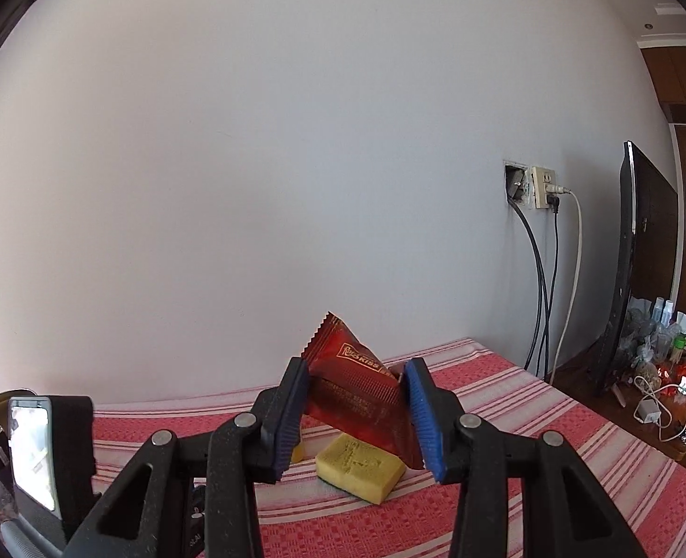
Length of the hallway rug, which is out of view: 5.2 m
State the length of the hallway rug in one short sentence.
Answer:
The hallway rug is 5.2 m long.
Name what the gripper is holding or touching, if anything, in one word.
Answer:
Packet
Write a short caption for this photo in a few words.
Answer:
Gripper at work in a room
Would you say the spot near (359, 469) or the spot at pixel (441, 273) is farther from the camera?
Answer:
The spot at pixel (441, 273) is the farther one.
is the spot at pixel (381, 133) nearer to camera compared to the spot at pixel (551, 397)
Write 1 for yes and 0 for no.
Answer:
0
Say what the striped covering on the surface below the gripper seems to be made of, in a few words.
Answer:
Woven fabric
